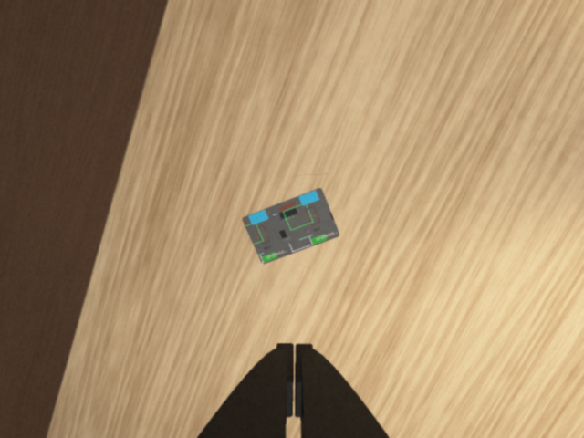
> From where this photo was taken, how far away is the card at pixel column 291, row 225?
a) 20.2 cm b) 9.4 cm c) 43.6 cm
c)
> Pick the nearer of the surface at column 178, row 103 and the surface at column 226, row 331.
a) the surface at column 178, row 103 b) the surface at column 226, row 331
a)
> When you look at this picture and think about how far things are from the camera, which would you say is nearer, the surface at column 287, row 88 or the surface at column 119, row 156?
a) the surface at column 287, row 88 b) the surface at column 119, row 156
a)
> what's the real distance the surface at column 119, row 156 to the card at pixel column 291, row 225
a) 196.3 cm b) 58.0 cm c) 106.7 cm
c)
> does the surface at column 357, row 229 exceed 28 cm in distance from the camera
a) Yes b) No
a)
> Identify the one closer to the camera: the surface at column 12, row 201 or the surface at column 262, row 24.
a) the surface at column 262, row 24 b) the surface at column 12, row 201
a)
